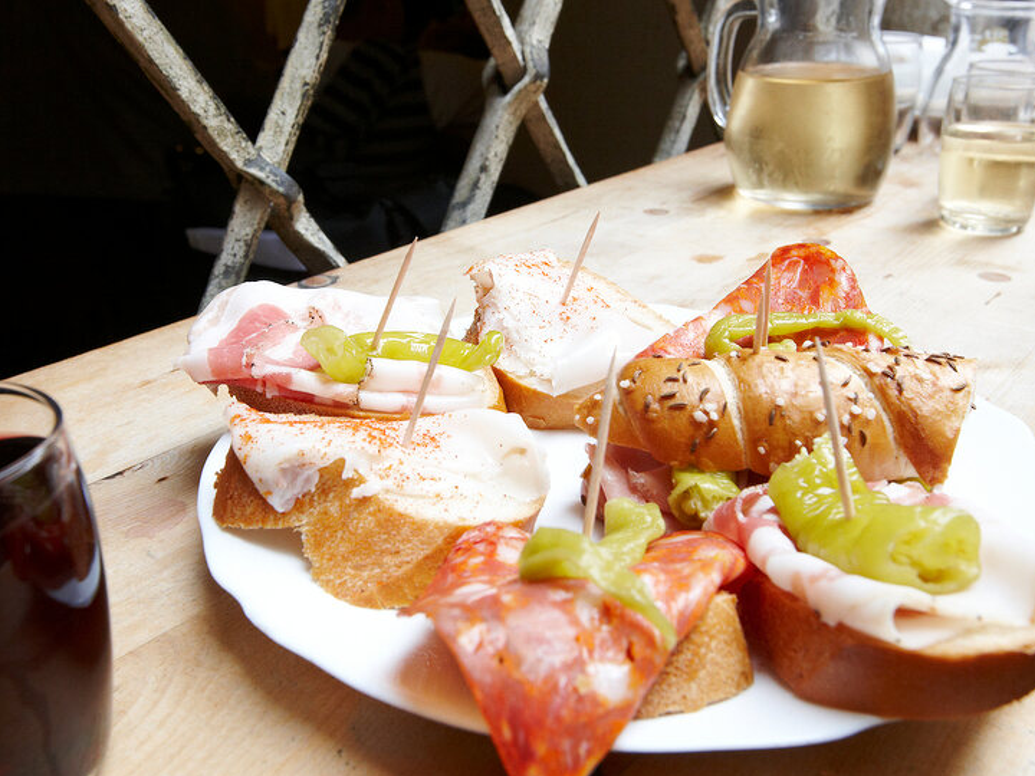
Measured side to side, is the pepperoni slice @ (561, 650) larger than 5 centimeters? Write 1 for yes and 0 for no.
1
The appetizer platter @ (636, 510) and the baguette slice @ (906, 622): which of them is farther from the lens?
appetizer platter
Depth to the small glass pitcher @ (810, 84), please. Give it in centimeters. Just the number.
73.7
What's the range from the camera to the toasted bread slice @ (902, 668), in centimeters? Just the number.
29.2
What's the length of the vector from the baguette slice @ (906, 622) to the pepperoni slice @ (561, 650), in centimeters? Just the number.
8.7
